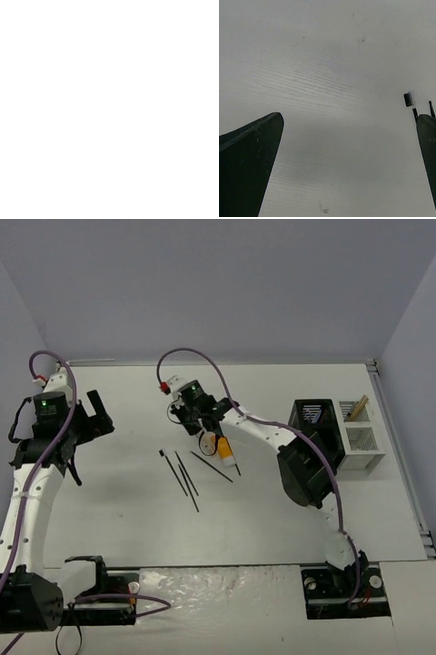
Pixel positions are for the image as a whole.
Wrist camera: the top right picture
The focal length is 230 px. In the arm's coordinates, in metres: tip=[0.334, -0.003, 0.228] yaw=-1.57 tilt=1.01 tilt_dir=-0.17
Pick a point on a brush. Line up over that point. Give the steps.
Brush: pixel (410, 99)
Going straight down, the gripper lands at: (320, 117)
Offset right in the picture ≈ 0.149 m
Offset up in the picture ≈ 0.031 m
Picture right, in the arm's axes = (cos(yaw), sin(yaw)) = (cos(-1.57), sin(-1.57)) = (0.001, -1.000)
Picture up, in the arm's axes = (-sin(yaw), cos(yaw)) = (1.000, 0.001)
Move = offset right * picture right + offset up * picture up = 0.149 * (0.001, -1.000) + 0.031 * (1.000, 0.001) = (0.031, -0.149) m
New position = tip + move = (0.334, -0.003) + (0.031, -0.149) = (0.365, -0.152) m
Distance to move = sqrt(0.031^2 + (-0.149)^2) = 0.152 m
Lined up before the move (within 0.02 m)? 0.152 >= 0.02, so no
